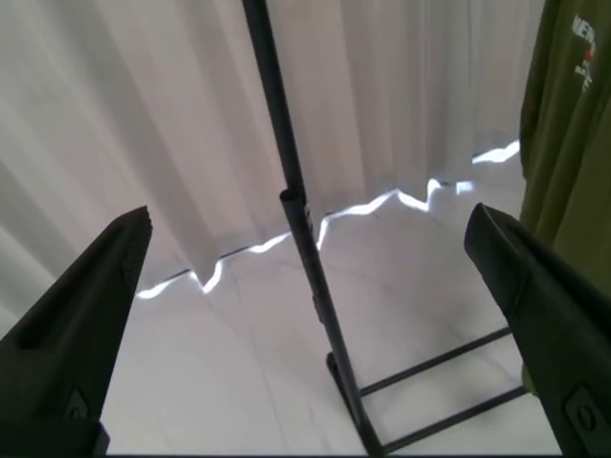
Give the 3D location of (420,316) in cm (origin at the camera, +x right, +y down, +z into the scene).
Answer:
(32.9, 25.3, 122.2)

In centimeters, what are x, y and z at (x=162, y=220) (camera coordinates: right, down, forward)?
(-44.7, -2.6, 125.5)

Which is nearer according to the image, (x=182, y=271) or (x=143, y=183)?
(x=143, y=183)

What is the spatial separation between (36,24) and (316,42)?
680mm

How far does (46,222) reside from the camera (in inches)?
46.43

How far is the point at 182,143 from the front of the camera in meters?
1.211

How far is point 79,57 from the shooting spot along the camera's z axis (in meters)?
0.944

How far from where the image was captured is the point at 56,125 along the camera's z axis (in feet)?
3.327

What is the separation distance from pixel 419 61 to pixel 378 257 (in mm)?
617

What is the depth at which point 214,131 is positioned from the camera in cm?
121.0

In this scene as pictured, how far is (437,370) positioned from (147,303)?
99.5 cm

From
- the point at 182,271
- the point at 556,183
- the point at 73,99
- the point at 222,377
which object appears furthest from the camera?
the point at 182,271

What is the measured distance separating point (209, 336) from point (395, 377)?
1.933 ft

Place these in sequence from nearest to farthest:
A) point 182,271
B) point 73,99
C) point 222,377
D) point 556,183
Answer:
point 556,183 < point 73,99 < point 222,377 < point 182,271

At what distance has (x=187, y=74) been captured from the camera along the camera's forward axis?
1080mm

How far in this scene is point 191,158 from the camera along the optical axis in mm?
1252

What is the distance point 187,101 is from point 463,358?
1015 millimetres

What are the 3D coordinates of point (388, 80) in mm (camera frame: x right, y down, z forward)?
(248, -449, 1270)

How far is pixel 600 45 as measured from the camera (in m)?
0.474

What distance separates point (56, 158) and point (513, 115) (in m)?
1.501

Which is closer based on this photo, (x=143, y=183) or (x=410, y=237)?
(x=143, y=183)

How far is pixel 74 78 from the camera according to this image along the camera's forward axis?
96.2 centimetres

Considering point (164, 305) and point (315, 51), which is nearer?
point (315, 51)
